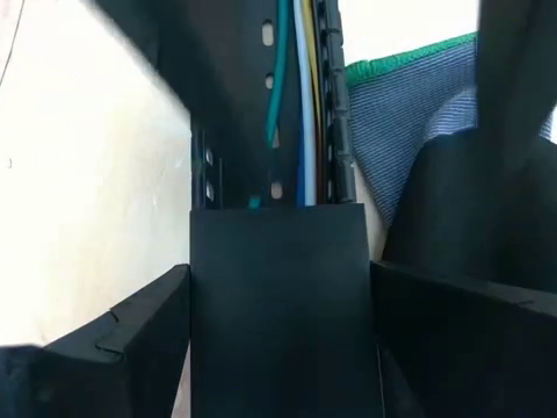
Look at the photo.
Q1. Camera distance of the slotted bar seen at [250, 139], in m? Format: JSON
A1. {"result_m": 0.082}

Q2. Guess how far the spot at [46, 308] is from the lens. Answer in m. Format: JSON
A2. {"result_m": 0.148}

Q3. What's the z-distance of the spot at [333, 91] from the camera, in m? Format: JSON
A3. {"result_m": 0.113}

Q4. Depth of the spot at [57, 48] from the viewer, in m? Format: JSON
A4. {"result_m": 0.173}

